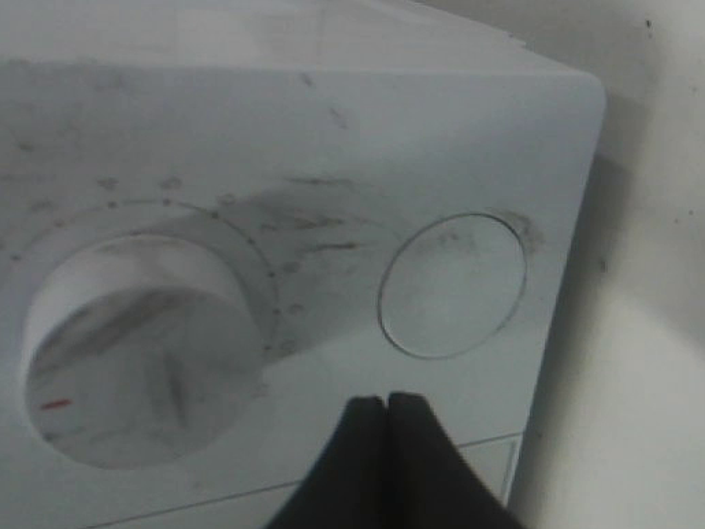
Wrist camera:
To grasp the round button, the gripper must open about 3 centimetres.
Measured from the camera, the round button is 15 centimetres away.
